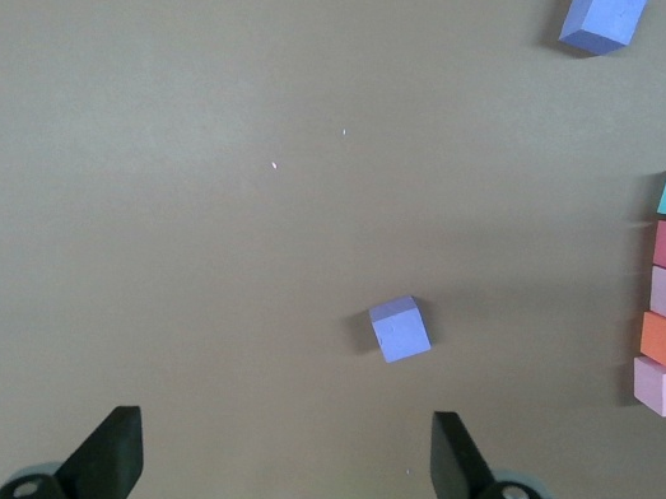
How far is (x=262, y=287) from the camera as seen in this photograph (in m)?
0.672

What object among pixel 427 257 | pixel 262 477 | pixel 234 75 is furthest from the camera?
pixel 262 477

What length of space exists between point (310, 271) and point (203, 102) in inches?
10.31

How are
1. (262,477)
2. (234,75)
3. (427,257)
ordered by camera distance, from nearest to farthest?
1. (234,75)
2. (427,257)
3. (262,477)

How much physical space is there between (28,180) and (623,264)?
2.655ft

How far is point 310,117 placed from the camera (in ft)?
2.092

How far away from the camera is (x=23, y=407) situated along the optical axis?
692 mm

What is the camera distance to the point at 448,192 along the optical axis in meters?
0.658

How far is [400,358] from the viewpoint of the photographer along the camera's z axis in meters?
0.636

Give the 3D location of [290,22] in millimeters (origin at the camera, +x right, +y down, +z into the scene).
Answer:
(-53, -286, 618)

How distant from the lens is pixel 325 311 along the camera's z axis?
2.230ft

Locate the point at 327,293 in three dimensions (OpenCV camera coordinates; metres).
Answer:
(-0.008, 0.060, 0.676)

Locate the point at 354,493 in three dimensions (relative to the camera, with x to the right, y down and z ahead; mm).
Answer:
(31, 360, 725)

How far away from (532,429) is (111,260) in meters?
0.641

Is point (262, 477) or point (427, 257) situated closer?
point (427, 257)

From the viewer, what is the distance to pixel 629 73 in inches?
25.16

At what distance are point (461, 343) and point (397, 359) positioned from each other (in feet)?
0.301

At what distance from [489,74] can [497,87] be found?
19 millimetres

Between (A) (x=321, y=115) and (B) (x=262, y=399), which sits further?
(B) (x=262, y=399)

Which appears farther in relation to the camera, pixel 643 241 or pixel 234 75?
pixel 643 241

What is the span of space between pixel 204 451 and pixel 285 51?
56.6 cm

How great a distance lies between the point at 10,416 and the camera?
2.275 ft

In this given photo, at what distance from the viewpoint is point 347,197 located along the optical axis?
25.80 inches
